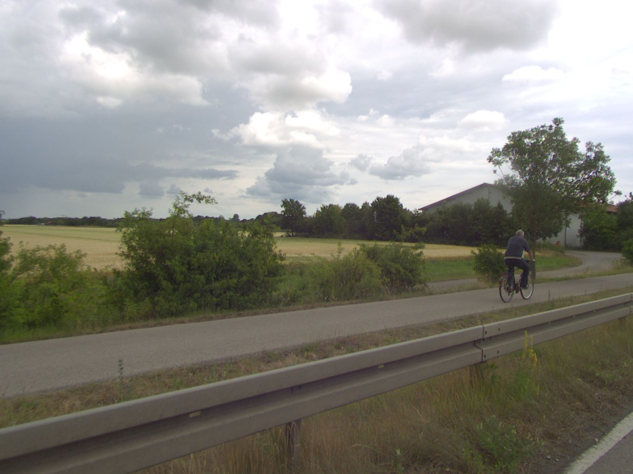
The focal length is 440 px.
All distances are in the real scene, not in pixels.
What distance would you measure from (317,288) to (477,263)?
869 centimetres

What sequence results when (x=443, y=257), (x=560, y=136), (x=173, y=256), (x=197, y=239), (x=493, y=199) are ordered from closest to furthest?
(x=173, y=256) → (x=197, y=239) → (x=560, y=136) → (x=443, y=257) → (x=493, y=199)

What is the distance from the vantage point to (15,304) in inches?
297

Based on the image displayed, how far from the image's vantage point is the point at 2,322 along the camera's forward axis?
7484 mm

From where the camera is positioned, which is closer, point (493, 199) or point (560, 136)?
point (560, 136)

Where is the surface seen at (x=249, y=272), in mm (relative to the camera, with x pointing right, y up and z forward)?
(-1486, -760, 9953)

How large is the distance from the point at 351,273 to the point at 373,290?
773 millimetres

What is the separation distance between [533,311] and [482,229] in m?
51.3

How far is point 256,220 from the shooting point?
1048cm

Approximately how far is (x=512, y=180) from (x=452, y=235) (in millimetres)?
46714

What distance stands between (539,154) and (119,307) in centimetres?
1599

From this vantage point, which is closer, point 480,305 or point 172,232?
point 172,232

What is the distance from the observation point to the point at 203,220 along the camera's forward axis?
1021 cm

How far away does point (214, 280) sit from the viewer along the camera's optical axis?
31.3ft

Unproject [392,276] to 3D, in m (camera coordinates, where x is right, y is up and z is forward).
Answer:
(2.32, -1.18, 13.57)

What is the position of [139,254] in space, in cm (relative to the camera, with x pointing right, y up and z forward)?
(-375, -36, 956)

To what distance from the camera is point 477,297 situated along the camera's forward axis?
11719 millimetres

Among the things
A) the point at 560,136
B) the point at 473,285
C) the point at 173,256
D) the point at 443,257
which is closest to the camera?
the point at 173,256

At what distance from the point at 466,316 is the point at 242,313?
4445 millimetres

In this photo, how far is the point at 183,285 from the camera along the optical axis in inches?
355

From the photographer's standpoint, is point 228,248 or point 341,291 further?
point 341,291

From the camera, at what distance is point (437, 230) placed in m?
65.3

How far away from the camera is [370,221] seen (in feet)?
243
